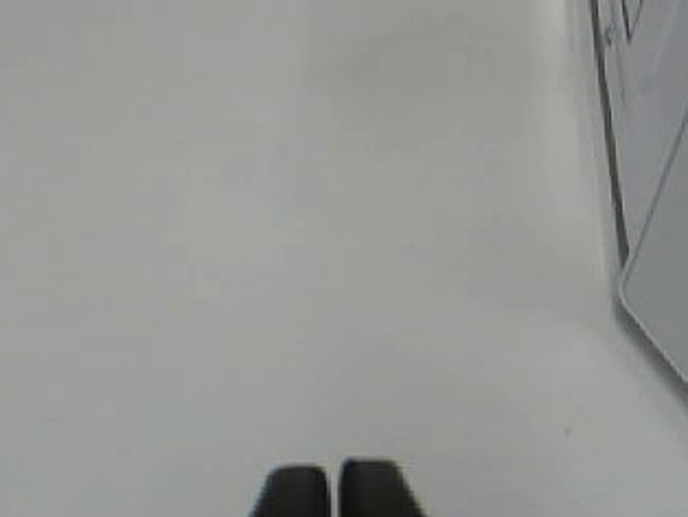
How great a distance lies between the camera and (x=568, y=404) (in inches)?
15.36

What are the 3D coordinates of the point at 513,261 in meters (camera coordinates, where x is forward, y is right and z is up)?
(0.433, 0.068, -0.001)

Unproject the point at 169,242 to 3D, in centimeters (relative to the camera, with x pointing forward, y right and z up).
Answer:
(43.2, -7.0, 0.7)

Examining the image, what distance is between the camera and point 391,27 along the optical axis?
52.9 centimetres

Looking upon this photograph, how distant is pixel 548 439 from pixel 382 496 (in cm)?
28.1

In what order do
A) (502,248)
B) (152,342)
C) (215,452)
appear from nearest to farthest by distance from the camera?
1. (215,452)
2. (152,342)
3. (502,248)

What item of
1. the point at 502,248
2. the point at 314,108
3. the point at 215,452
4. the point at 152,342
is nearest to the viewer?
the point at 215,452

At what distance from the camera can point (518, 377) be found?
39.6 centimetres

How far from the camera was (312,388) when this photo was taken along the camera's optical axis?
1.276 ft

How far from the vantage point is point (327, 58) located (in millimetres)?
512

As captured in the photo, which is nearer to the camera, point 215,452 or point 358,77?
point 215,452

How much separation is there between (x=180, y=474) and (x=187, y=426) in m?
0.019

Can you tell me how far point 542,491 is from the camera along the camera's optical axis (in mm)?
366

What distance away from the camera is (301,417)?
380mm

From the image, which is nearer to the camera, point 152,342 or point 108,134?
point 152,342

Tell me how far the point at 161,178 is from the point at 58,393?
111mm

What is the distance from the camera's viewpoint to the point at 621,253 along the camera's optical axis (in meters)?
0.434

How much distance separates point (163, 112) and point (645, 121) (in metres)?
0.210

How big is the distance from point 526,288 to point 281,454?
0.121 metres

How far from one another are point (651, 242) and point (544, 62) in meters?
0.167

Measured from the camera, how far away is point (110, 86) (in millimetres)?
491

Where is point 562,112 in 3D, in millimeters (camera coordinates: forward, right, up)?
(494, 99, 66)
